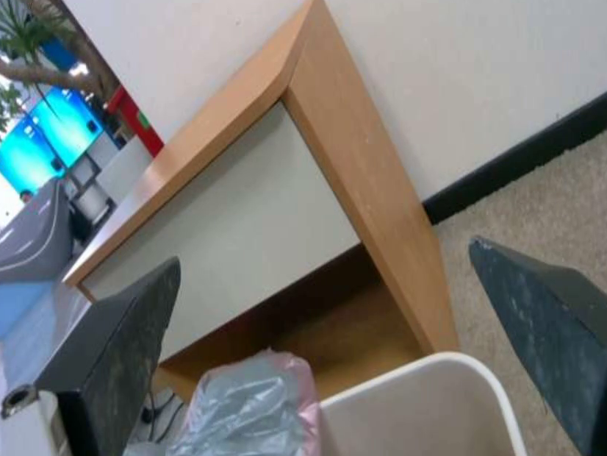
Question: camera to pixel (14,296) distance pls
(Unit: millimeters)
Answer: Roughly 4978mm from the viewpoint.

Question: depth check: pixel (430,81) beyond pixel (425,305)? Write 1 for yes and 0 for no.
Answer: 1

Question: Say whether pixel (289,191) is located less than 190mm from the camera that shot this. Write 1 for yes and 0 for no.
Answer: 0

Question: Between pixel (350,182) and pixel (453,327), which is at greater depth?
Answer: It would be pixel (453,327).

